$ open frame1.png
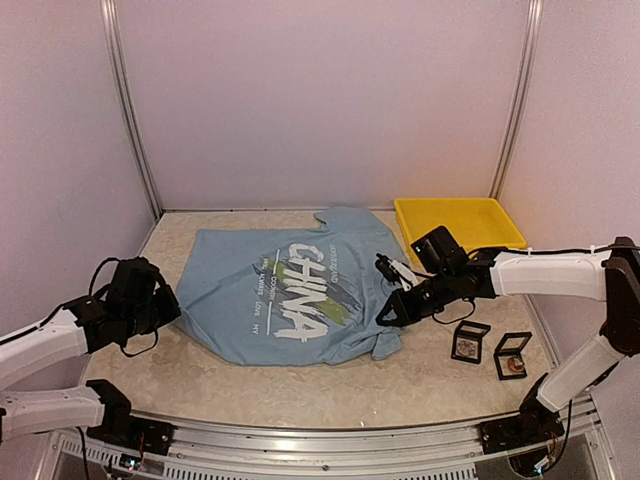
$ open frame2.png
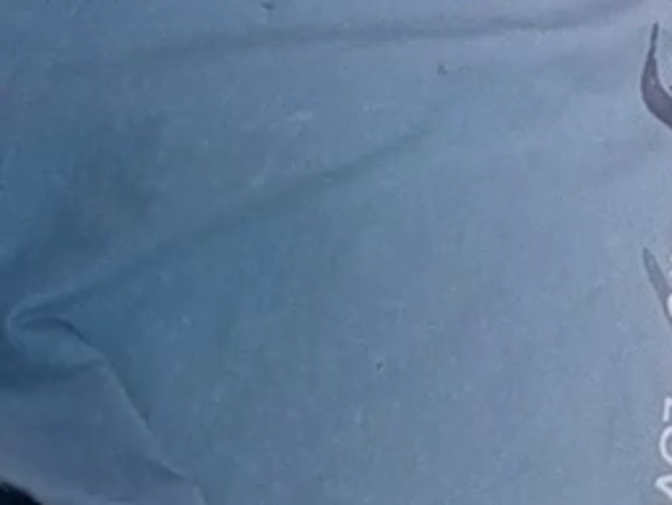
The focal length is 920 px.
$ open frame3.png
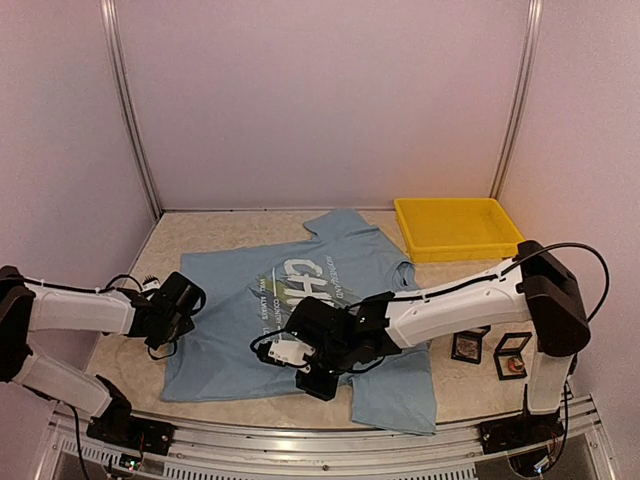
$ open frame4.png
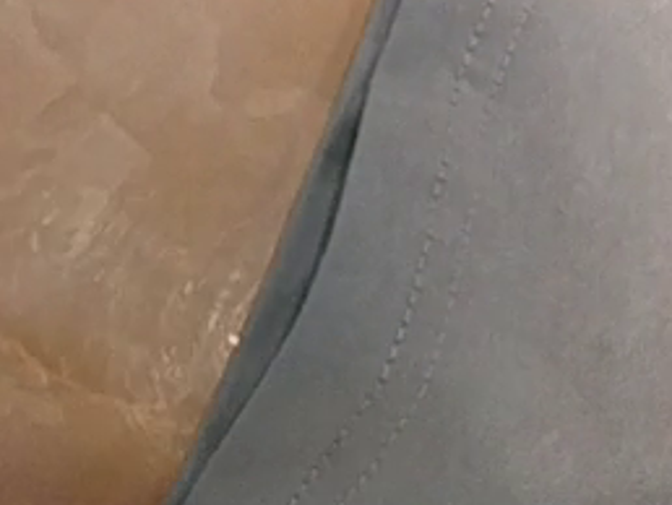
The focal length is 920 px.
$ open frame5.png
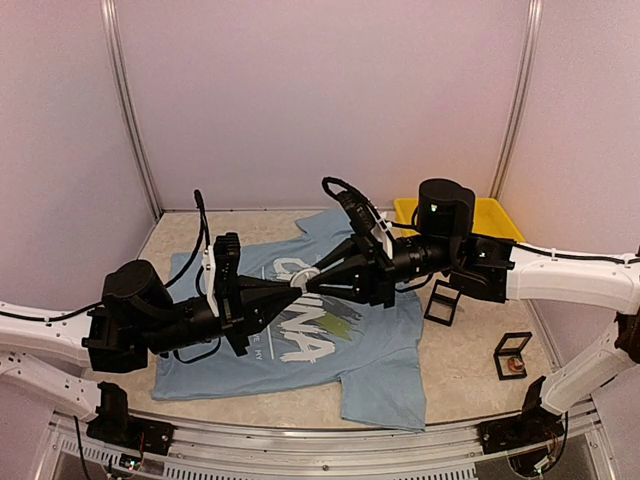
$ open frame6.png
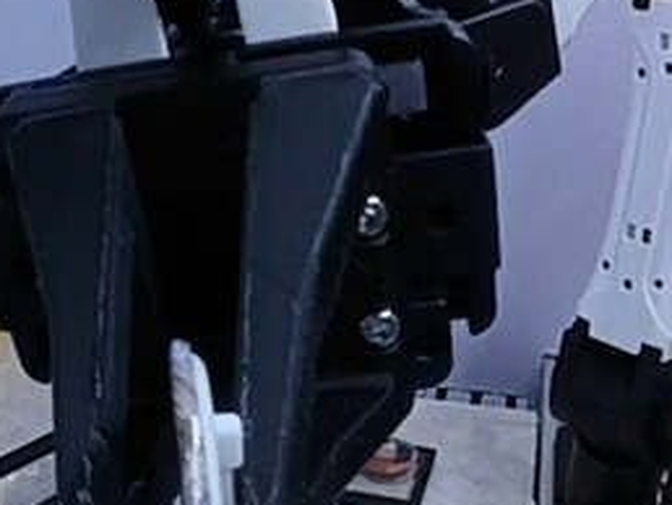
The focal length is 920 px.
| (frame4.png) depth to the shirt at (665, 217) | 147 mm |
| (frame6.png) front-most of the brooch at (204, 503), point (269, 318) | the brooch at (204, 503) |
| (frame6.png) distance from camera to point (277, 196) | 127 mm |
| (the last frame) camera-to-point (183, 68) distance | 159 mm |
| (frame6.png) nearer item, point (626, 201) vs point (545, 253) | point (626, 201) |
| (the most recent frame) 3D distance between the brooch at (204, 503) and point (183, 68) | 98 mm |
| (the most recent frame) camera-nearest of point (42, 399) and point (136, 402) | point (136, 402) |
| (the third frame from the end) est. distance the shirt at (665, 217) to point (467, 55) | 42 mm |
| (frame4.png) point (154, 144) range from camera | 136 mm |
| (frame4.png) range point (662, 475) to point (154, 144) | 95 mm |
